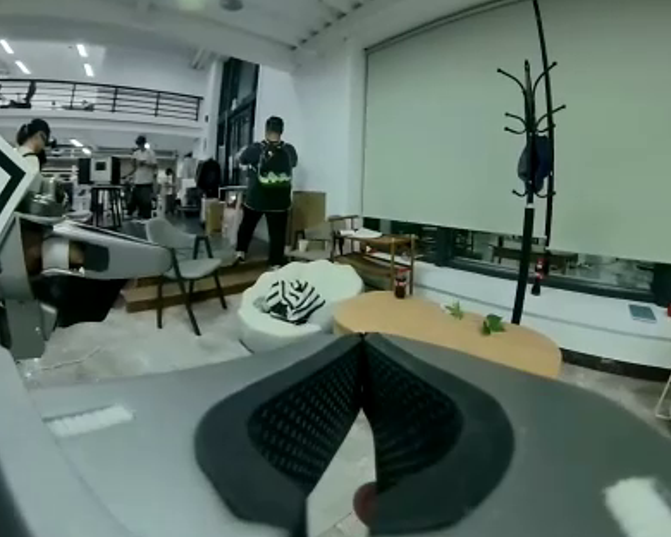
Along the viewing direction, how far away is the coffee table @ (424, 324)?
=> 109 cm
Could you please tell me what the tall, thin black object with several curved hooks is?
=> A coat rack
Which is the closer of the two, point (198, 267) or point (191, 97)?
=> Point (198, 267)
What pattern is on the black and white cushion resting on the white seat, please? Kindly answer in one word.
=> Striped
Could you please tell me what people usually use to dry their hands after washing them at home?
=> A towel
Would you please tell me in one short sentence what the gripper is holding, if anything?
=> The gripper doesn't appear to be holding anything.
